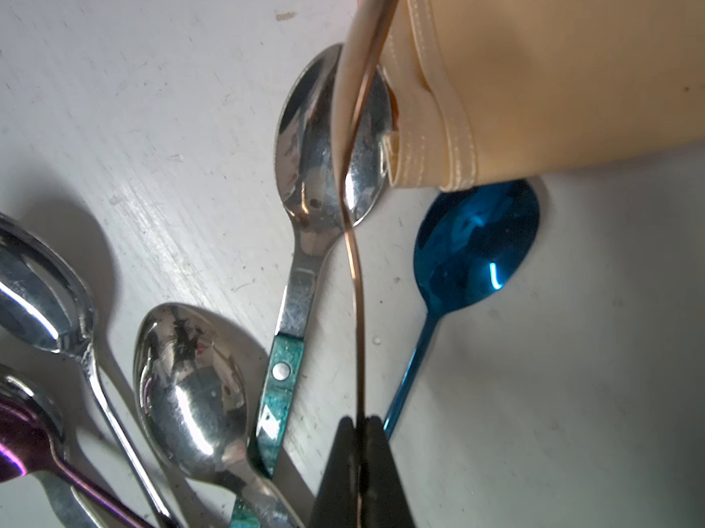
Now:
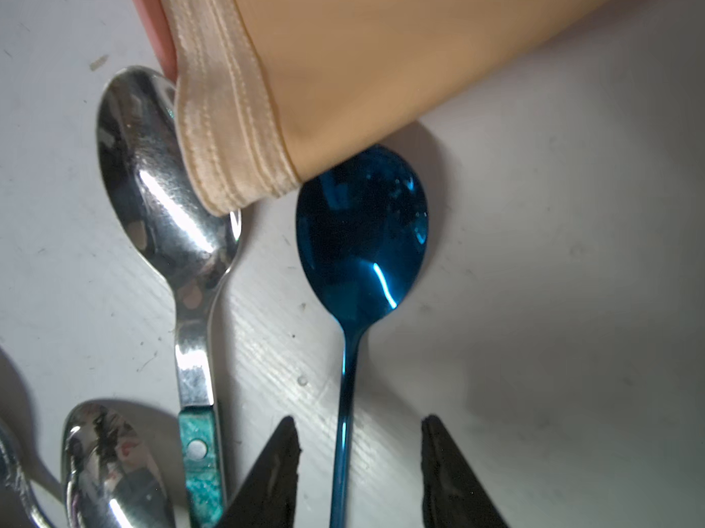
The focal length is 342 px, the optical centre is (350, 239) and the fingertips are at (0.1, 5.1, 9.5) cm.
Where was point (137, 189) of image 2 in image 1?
[298, 137]
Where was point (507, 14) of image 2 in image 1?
[643, 124]
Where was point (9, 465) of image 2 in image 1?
[84, 338]
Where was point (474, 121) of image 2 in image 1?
[578, 189]
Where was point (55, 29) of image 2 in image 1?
out of view
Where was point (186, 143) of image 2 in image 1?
[404, 127]
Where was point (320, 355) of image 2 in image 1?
[399, 324]
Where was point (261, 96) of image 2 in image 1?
[461, 112]
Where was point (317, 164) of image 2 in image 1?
[491, 177]
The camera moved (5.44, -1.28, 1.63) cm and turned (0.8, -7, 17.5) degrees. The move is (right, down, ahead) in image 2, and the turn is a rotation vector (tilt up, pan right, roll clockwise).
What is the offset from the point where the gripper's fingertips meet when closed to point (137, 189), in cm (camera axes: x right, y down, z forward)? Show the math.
Same point in image 1: (298, 137)
Lens distortion: small
With the camera's turn undone = (298, 137) rotated by (-0.8, 7, -17.5) degrees = (313, 157)
Shift in x = 313 - 137 = 176 px
Pixels from centre = 313 - 350 = -37 px
Depth = (focal length × move right - pixels from centre × move ahead) / shift = (342 × 5.44 - (-37) × 1.63) / 176 = (1860.48 - (-60.31)) / 176 = 1920.79 / 176 = 10.9 cm
Right of the camera = (x - centre x) × depth / focal length = (137 - 350) × 10.9 / 342 = -6.8 cm
Down from the camera = (y - centre y) × depth / focal length = (189 - 239) × 10.9 / 342 = -1.6 cm
Offset = (right, down, depth) - fingertips = (-6.8, -1.6, 10.9) - (0.1, 5.1, 9.5) = (-6.9, -6.7, 1.4) cm
Is that point where the fingertips would close? no
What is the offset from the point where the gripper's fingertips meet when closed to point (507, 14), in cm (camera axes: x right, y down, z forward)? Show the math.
Same point in image 1: (643, 124)
Lens distortion: small
With the camera's turn undone = (643, 124) rotated by (-0.8, 7, -17.5) degrees = (665, 18)
Shift in x = 665 - 507 = 158 px
Pixels from centre = 665 - 350 = 315 px
Depth = (focal length × move right - pixels from centre × move ahead) / shift = (342 × 5.44 - 315 × 1.63) / 158 = (1860.48 - 513.45) / 158 = 1347.03 / 158 = 8.5 cm
Right of the camera ≈ 3.9 cm
Down from the camera ≈ -5.2 cm
Offset = (right, down, depth) - fingertips = (3.9, -5.2, 8.5) - (0.1, 5.1, 9.5) = (3.8, -10.3, -1.0) cm
Is that point where the fingertips would close? no
